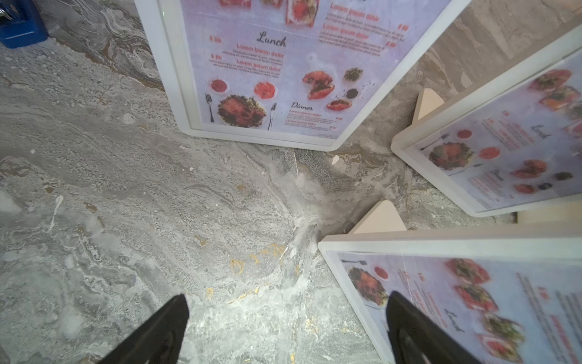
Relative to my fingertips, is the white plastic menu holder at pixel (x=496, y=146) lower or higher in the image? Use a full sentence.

The white plastic menu holder at pixel (x=496, y=146) is higher in the image.

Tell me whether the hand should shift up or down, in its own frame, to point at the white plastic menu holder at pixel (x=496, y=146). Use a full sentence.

To aim directly at the white plastic menu holder at pixel (x=496, y=146), the end effector must shift, in its own frame, up.

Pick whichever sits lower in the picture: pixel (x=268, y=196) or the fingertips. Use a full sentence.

In the picture, the fingertips appear lower than pixel (x=268, y=196).

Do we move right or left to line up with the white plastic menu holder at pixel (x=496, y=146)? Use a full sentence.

For alignment with the white plastic menu holder at pixel (x=496, y=146), the direction of travel is right.

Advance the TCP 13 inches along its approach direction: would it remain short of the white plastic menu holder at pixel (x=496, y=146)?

no

